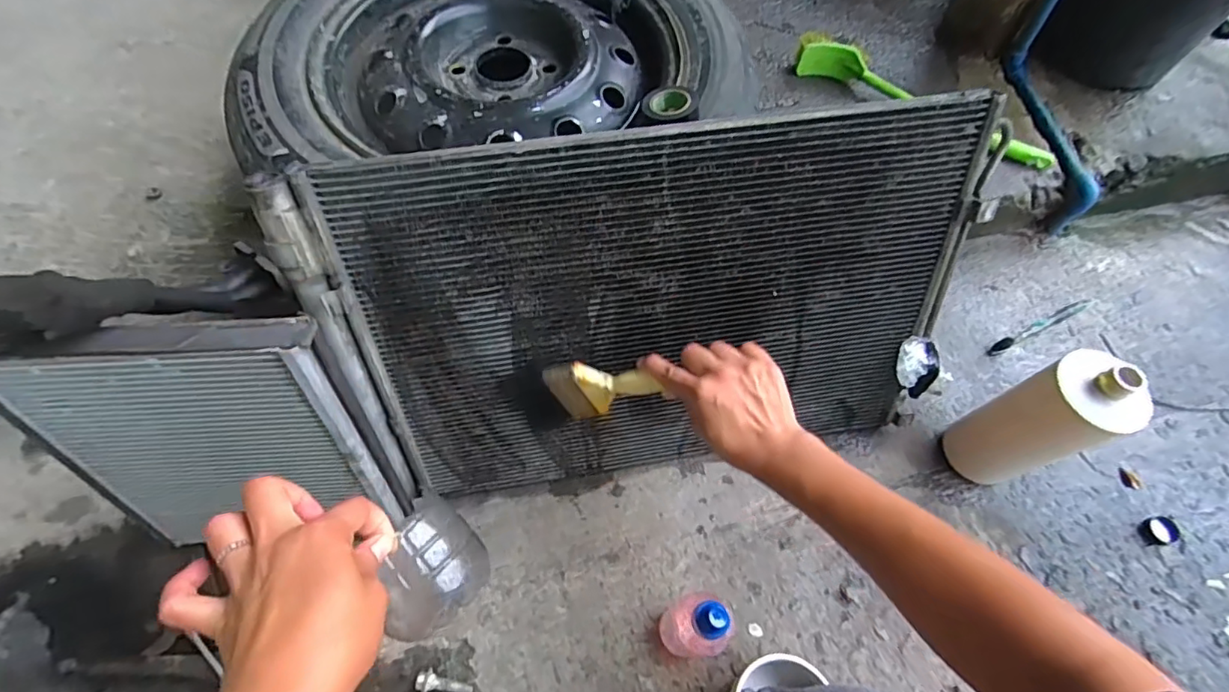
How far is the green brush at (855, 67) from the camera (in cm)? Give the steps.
Opposite edges: (796, 52), (1055, 156)
Actual span across the line of sight ≈ 40.0 cm
Span in pixels = √((1055 - 796)² + (156 - 52)²) = 279 px
Focal length ≈ 560 px
Distance from the camera = focal length · actual span / span in pixels = 560 · 40.0 / 279 = 80.3 cm
